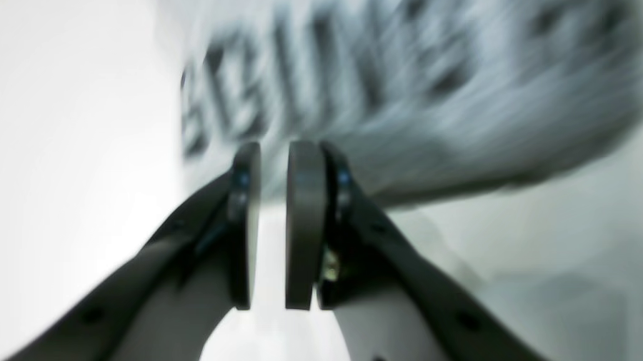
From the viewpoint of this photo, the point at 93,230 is 17.7 centimetres away.
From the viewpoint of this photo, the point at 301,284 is 9.8 centimetres away.
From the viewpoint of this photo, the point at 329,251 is 9.8 centimetres away.
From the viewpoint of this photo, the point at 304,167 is 9.8 centimetres away.
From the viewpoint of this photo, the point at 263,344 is 16.8 centimetres away.
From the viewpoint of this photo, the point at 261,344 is 16.8 centimetres away.
